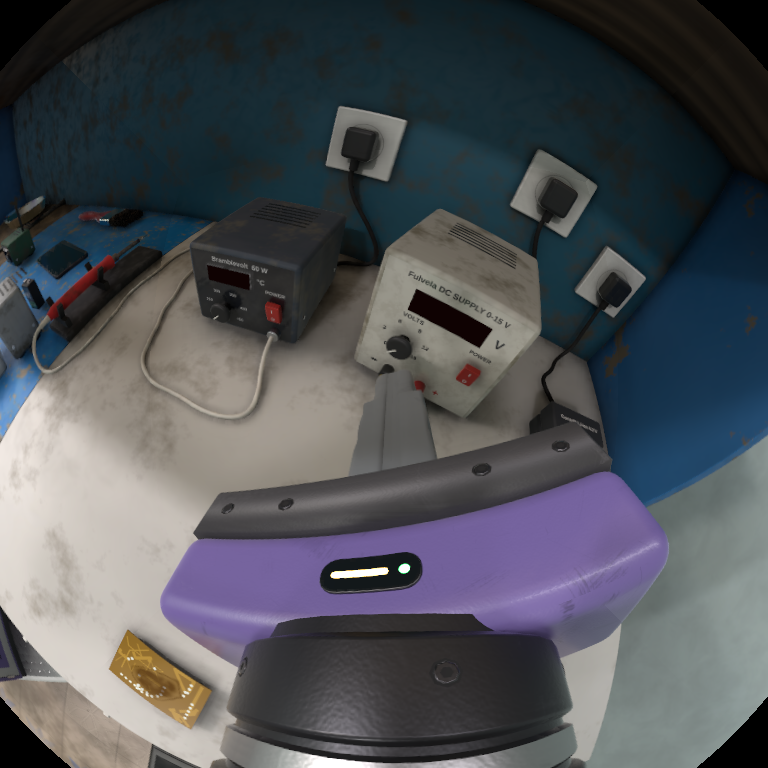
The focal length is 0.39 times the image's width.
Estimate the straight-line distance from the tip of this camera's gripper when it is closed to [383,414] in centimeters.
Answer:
5.7

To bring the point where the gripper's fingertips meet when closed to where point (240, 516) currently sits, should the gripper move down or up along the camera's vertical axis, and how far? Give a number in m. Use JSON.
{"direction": "down", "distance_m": 0.033}

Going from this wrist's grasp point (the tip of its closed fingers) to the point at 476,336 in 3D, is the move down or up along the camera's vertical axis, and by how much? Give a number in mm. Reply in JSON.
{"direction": "up", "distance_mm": 38}

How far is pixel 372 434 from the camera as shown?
4.59 inches

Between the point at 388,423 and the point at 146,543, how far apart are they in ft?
0.66

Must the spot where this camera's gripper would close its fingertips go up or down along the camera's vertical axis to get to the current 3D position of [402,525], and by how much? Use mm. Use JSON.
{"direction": "down", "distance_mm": 27}

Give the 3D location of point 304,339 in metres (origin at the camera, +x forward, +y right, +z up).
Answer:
(0.295, -0.081, 0.045)

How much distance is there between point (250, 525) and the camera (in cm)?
6.6

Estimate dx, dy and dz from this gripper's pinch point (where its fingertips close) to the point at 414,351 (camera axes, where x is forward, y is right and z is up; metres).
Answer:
(0.061, 0.017, 0.031)

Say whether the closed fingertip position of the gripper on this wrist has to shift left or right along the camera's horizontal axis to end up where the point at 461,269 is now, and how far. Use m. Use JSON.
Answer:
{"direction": "right", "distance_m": 0.048}

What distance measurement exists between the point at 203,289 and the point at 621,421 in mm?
517

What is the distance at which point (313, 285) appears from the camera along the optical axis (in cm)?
26.7

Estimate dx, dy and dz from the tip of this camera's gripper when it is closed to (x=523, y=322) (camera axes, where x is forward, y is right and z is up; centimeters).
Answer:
(0.2, 8.7, 4.6)

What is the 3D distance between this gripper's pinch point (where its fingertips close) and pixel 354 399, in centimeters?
9.1

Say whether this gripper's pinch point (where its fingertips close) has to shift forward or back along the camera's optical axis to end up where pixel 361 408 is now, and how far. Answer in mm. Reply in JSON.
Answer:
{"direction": "forward", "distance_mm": 80}

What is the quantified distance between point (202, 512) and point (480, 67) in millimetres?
488

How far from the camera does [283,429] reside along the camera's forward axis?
9.20 inches

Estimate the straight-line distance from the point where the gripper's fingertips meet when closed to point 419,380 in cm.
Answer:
8.6

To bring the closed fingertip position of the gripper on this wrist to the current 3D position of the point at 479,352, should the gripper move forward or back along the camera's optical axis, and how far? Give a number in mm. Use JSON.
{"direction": "forward", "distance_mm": 34}

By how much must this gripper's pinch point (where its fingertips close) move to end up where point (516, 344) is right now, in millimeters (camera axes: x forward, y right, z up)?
(15, 87, 32)
